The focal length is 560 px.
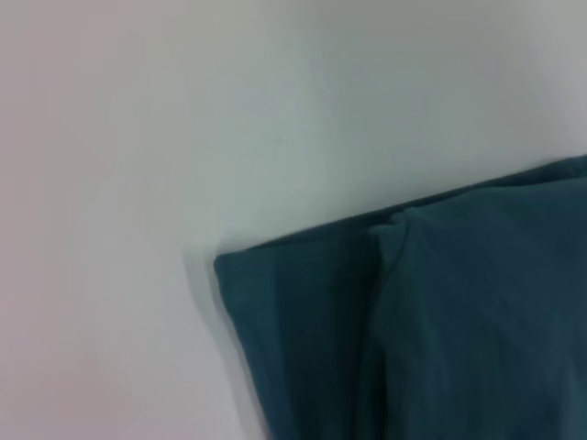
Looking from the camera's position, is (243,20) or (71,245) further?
(243,20)

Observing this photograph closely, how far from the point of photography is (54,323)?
7.39 inches

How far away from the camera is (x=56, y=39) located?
21.5 centimetres

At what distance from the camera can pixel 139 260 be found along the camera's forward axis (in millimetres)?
201

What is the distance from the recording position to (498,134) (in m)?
0.265

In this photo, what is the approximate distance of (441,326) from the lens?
0.671 feet

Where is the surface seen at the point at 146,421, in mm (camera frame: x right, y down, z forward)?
(-47, 66, 188)

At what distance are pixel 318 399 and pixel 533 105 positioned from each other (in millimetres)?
179

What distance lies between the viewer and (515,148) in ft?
0.872

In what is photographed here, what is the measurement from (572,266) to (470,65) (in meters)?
0.107

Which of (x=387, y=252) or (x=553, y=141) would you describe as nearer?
(x=387, y=252)

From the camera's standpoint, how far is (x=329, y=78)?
0.809 ft

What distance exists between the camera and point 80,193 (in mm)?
202

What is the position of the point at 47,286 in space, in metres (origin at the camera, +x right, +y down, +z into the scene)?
(-0.081, 0.021, 0.190)

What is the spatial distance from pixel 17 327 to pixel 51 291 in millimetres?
15

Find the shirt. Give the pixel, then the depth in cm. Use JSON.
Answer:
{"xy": [440, 331], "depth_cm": 20.4}

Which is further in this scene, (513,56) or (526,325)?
(513,56)

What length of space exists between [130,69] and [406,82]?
4.82 inches
